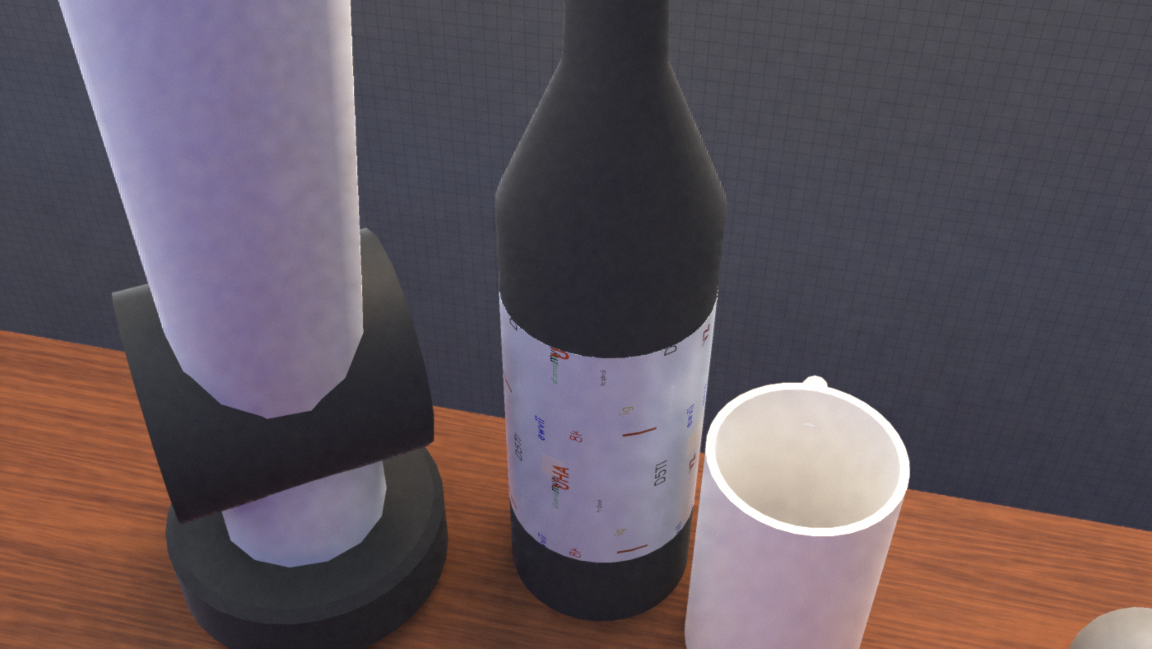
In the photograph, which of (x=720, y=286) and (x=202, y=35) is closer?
(x=202, y=35)

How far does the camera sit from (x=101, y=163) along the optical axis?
82.9cm

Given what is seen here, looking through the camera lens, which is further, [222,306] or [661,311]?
[661,311]

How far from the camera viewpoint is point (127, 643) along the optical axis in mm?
485

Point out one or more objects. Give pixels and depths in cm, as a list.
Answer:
- mug [801, 483]: 47.0 cm

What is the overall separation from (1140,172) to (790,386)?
13.15 inches

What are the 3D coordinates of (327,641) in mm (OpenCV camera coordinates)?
(-96, 123, 467)

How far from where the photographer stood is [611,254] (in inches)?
14.40

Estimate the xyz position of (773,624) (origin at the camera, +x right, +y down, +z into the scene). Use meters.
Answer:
(0.069, 0.106, 0.425)

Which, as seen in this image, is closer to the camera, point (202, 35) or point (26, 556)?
point (202, 35)

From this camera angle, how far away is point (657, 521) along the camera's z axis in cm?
45.9

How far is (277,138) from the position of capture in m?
0.288

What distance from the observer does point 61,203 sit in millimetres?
865

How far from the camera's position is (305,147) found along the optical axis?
299mm

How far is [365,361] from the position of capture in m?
0.413

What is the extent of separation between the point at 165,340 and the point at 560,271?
135mm

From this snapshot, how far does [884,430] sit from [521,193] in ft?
0.508

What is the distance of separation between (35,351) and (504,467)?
0.825 ft
